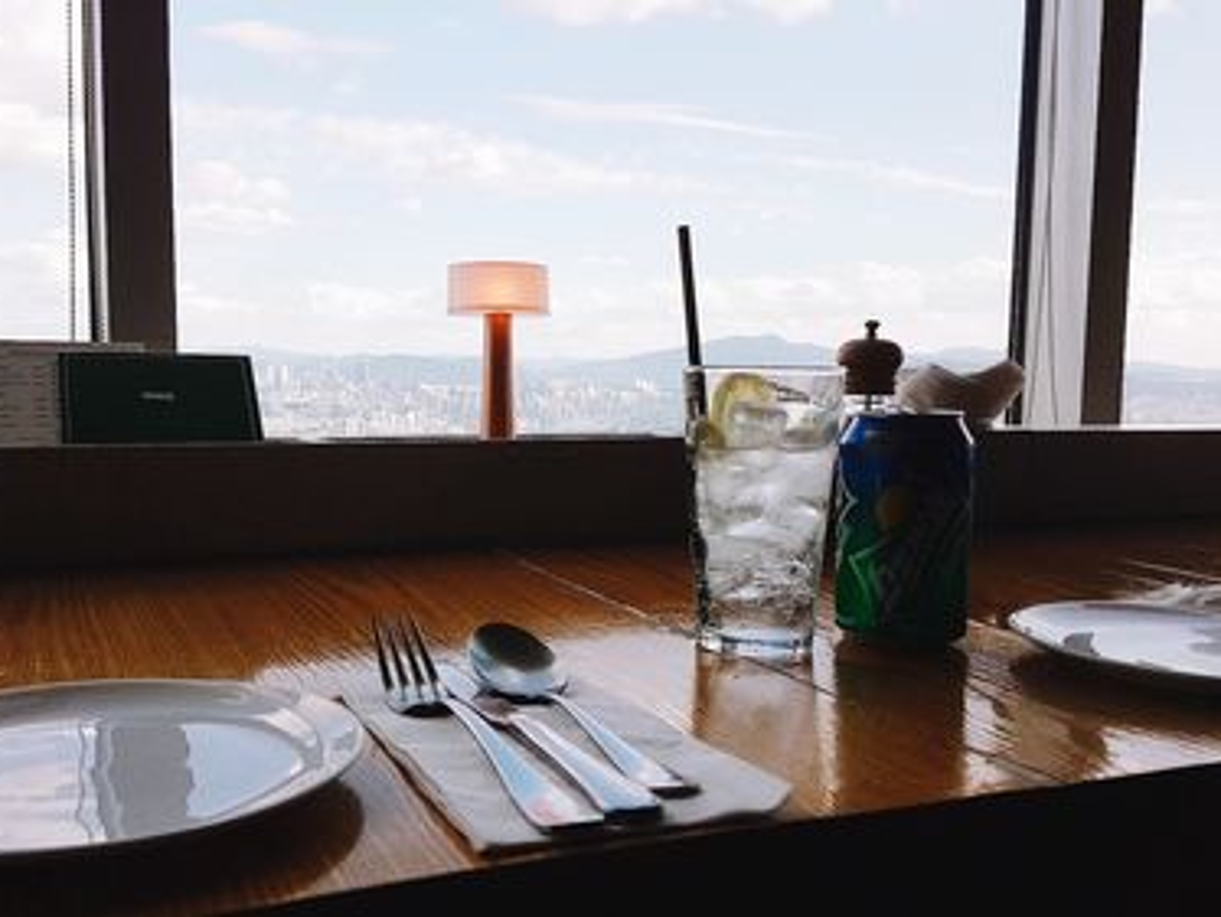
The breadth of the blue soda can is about 6.3 centimetres.
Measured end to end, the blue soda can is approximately 10.9 centimetres.
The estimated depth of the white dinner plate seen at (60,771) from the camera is 57.6 centimetres.
